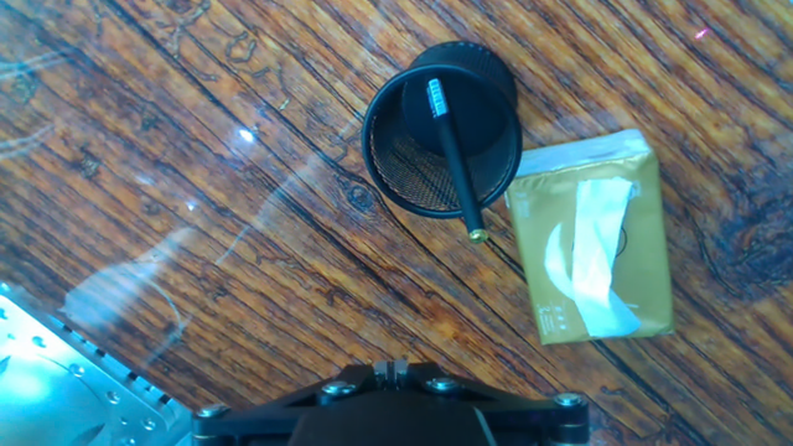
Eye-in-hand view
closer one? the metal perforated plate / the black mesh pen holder The black mesh pen holder.
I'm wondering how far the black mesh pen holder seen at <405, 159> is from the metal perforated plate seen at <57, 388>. Approx. 46 cm.
